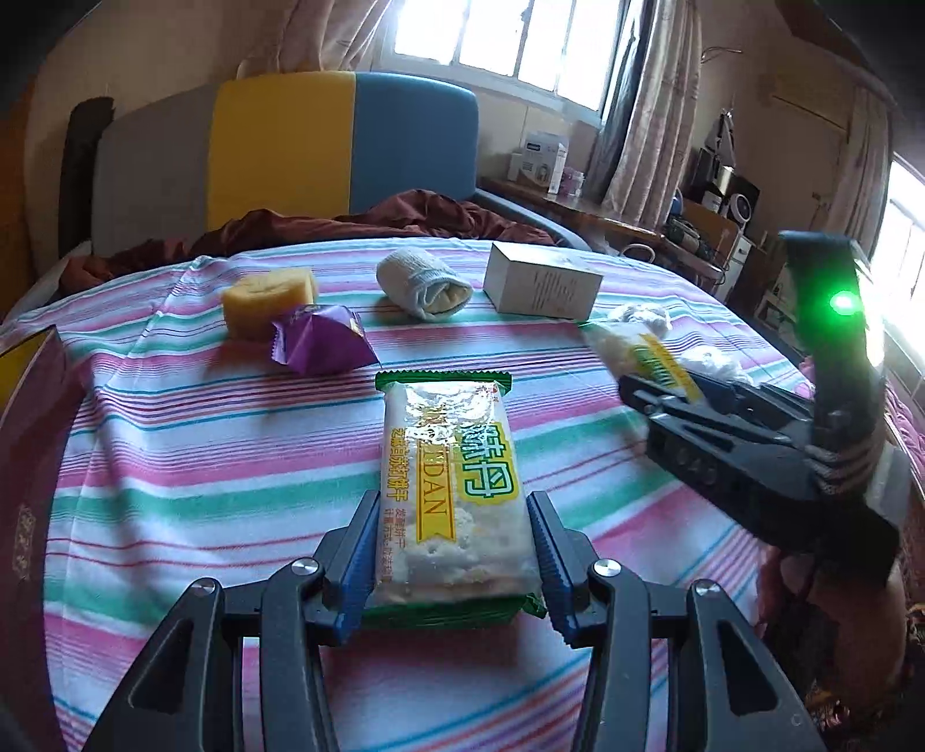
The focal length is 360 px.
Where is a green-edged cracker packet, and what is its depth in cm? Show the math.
Location: (453, 486)
Edge pixels: (380, 489), (520, 482)
Size in pixels = sqrt((520 - 380)^2 + (489 - 482)^2) = 140 px
Physical size ≈ 4.4 cm
Depth = focal length * physical size / size in pixels = 360 * 4.4 / 140 = 11.3 cm
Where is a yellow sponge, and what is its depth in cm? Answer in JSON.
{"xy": [268, 298], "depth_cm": 18.3}
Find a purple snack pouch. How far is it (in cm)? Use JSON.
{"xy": [321, 346], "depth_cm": 17.3}
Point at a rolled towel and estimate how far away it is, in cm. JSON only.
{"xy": [425, 283], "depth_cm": 23.0}
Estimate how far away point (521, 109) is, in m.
1.04
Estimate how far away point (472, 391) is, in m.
0.14
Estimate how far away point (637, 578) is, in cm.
6.8
